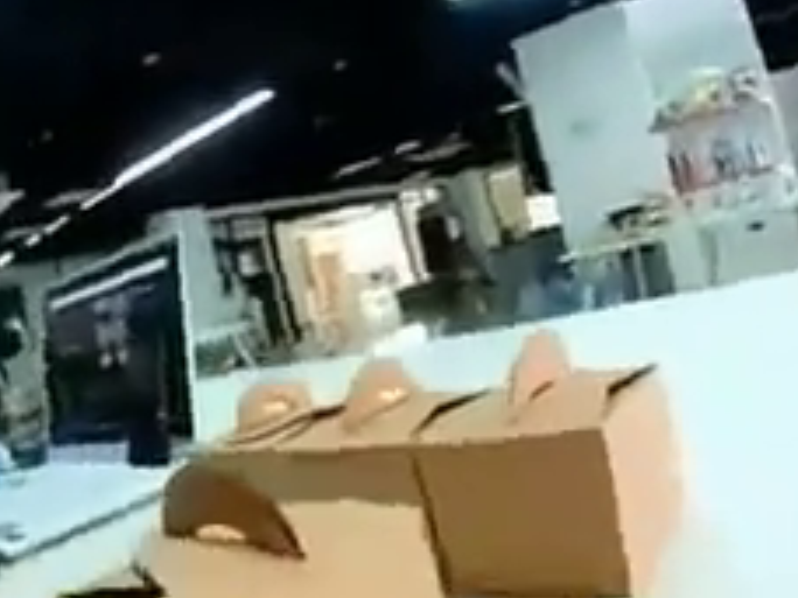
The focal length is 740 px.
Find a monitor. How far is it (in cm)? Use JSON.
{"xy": [117, 333], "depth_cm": 84.0}
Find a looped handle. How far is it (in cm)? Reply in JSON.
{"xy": [204, 498], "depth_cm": 24.0}
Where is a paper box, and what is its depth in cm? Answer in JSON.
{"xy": [327, 589], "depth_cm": 20.9}
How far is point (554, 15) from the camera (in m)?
5.206
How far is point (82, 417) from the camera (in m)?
0.886
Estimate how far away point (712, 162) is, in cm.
366.1
